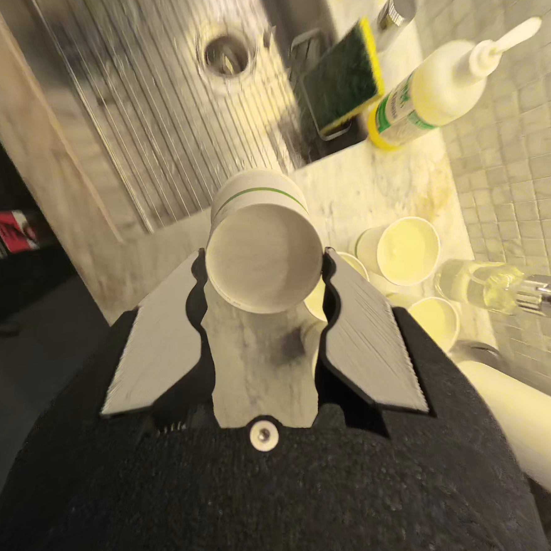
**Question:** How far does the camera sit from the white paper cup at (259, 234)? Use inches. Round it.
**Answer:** The camera is 5 in from the white paper cup at (259, 234).

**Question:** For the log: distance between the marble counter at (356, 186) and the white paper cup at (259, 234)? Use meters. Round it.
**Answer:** That's roughly 0.34 m.

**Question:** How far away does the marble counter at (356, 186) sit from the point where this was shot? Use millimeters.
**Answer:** 415 mm from the camera.

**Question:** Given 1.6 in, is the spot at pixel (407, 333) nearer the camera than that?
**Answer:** no

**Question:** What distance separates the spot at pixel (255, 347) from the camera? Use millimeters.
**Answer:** It's roughly 425 mm from the lens.

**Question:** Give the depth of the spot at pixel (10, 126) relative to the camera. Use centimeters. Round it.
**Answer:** That's 32 cm.

